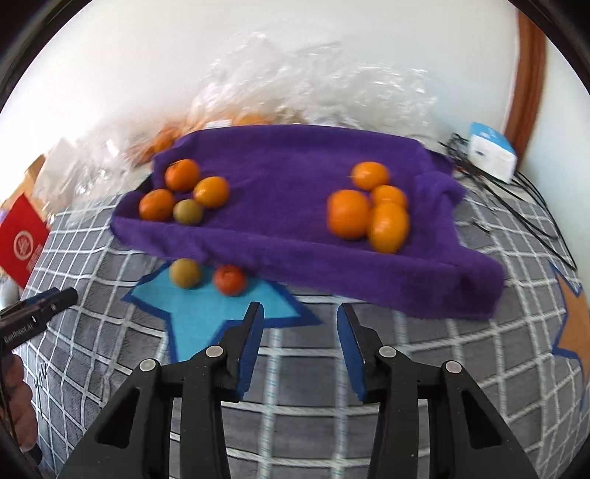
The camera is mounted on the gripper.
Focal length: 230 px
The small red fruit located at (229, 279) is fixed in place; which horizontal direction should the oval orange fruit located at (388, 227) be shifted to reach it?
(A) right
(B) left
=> B
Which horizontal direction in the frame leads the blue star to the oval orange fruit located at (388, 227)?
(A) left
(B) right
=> B
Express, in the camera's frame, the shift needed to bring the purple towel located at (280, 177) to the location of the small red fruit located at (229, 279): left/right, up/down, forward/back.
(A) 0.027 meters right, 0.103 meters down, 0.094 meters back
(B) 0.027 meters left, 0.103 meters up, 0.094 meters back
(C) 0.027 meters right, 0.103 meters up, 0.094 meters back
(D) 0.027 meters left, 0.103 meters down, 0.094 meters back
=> D
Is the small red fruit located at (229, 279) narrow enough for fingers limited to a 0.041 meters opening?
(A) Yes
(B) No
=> A
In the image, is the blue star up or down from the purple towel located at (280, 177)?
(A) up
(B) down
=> B
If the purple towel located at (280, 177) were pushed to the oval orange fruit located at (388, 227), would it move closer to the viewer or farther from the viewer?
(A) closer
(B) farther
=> A
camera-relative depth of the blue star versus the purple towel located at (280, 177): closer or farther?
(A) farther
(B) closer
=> B
